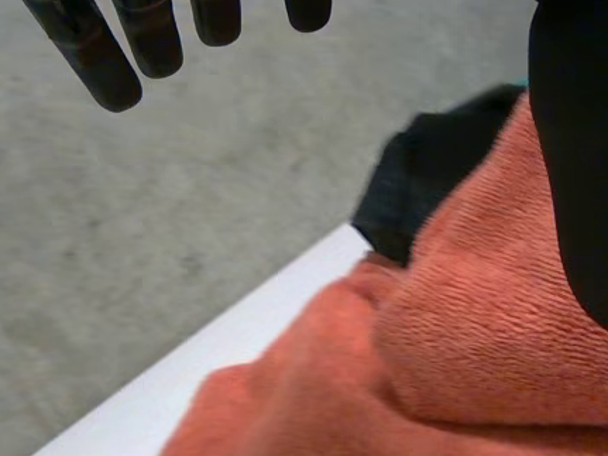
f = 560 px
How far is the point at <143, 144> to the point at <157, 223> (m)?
0.091 meters
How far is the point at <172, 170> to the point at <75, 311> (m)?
0.192 meters
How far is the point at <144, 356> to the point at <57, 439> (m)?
0.118 meters
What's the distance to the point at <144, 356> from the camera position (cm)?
62.3 centimeters
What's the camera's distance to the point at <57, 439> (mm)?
558 millimeters
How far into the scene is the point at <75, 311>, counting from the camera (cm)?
58.3 centimeters
